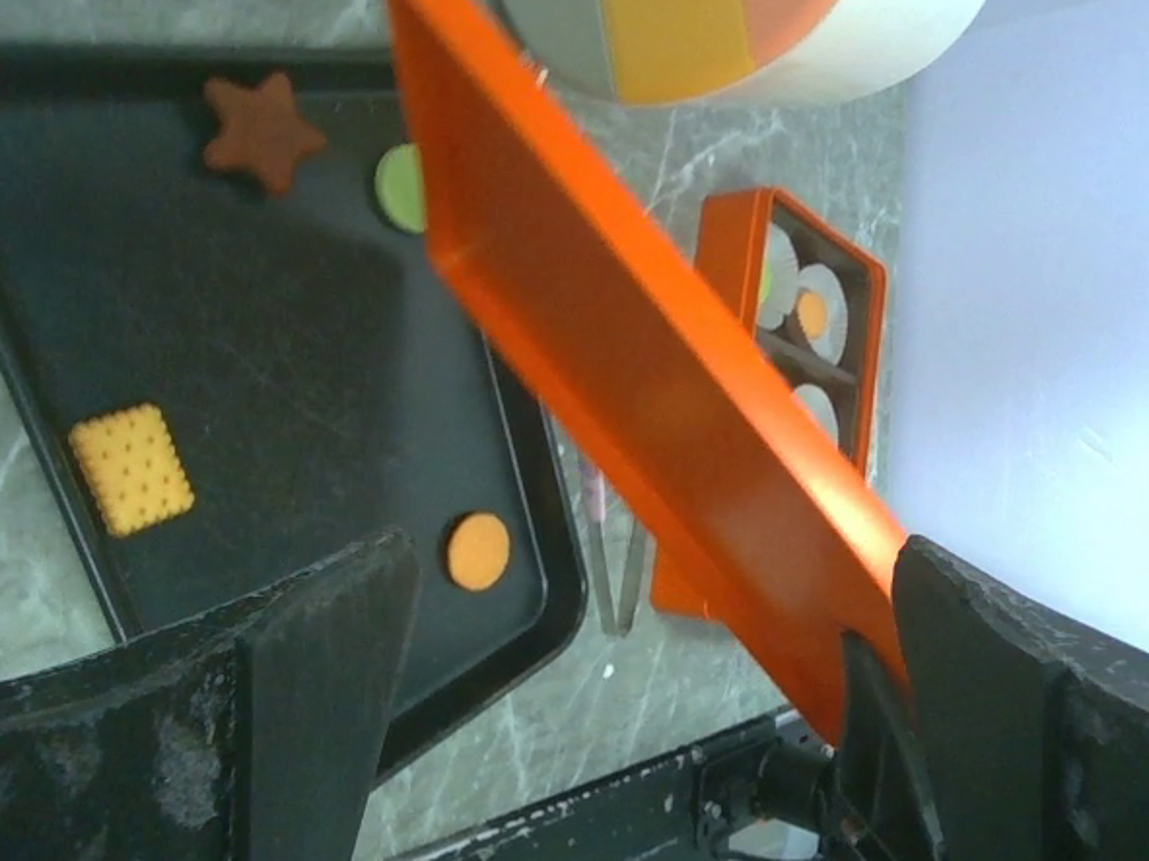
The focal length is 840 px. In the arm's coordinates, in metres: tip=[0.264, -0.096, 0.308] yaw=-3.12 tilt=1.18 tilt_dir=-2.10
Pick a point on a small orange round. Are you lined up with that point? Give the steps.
Small orange round: at (479, 539)
Spot straight below the gripper: (89, 493)
Offset right in the image ~ 0.191 m
Offset up in the image ~ -0.030 m
Image right, in the arm's axes = (cos(yaw), sin(yaw)) = (cos(-3.12), sin(-3.12)) = (-1.000, -0.022)
Image up, in the arm's axes = (-sin(yaw), cos(yaw)) = (0.022, -1.000)
Move = offset right * image right + offset up * image up = 0.191 * (-1.000, -0.022) + (-0.030) * (0.022, -1.000) = (-0.192, 0.026) m
Target = tip + move = (0.264, -0.096) + (-0.192, 0.026) = (0.072, -0.070) m
Length of the move = sqrt((-0.192)**2 + 0.026**2) = 0.194 m
Lined up (within 0.02 m)? 0.194 >= 0.02, so no
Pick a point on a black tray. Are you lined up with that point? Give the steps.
Black tray: at (193, 296)
Spot straight below the gripper: (89, 493)
Offset right in the image ~ 0.039 m
Offset up in the image ~ 0.084 m
Image right, in the arm's axes = (cos(yaw), sin(yaw)) = (cos(-3.12), sin(-3.12)) = (-1.000, -0.022)
Image up, in the arm's axes = (-sin(yaw), cos(yaw)) = (0.022, -1.000)
Move = offset right * image right + offset up * image up = 0.039 * (-1.000, -0.022) + 0.084 * (0.022, -1.000) = (-0.037, -0.085) m
Target = tip + move = (0.264, -0.096) + (-0.037, -0.085) = (0.227, -0.181) m
Length of the move = sqrt((-0.037)**2 + (-0.085)**2) = 0.093 m
Lined up (within 0.02 m)? 0.093 >= 0.02, so no
